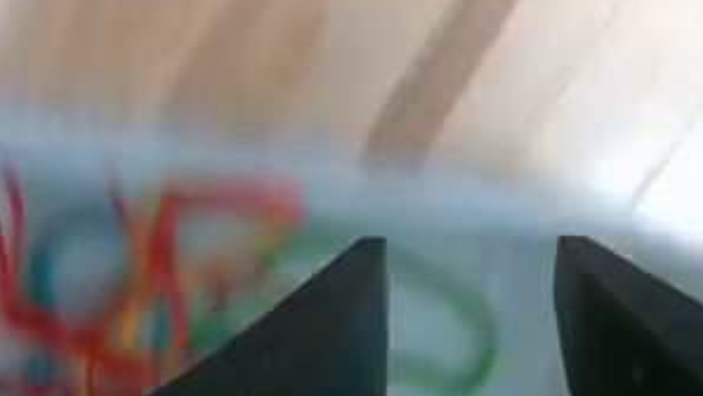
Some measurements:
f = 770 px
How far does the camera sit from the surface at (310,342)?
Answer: 7.4 cm
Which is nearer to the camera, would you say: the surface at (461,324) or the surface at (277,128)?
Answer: the surface at (277,128)
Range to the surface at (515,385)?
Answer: 23.3 cm
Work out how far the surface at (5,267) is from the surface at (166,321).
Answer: 3.9 cm
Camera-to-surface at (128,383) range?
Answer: 20.0 cm
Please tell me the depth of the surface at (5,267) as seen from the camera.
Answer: 18.2 cm
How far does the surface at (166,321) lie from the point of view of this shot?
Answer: 19.7 cm
